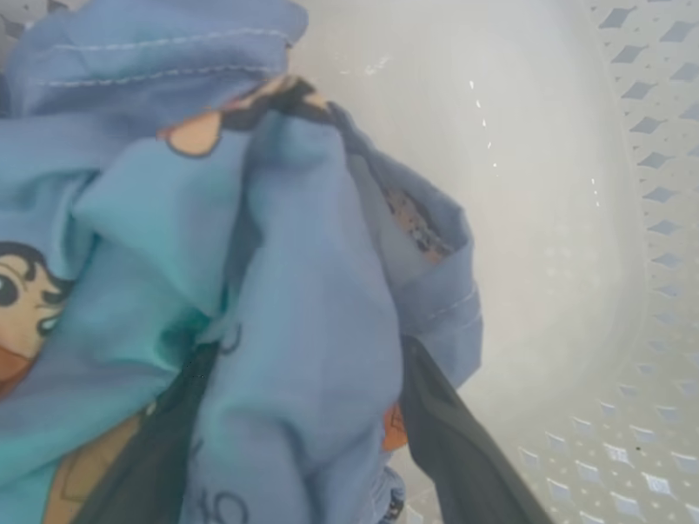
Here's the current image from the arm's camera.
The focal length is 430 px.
Input: How far does the camera sit from point (x=517, y=412)?
Output: 18.8 centimetres
Input: How far does the camera sit from point (x=480, y=28)?
Output: 16.8 centimetres
Input: How far does the camera sit from point (x=352, y=43)?
Output: 16.8 centimetres
Input: How far does the camera sit from point (x=465, y=179)?
Output: 19.1 centimetres
Input: How far does the camera sit from point (x=675, y=487)?
Output: 13.8 centimetres
Input: How far does the camera sit from point (x=385, y=48)?
Output: 17.2 centimetres
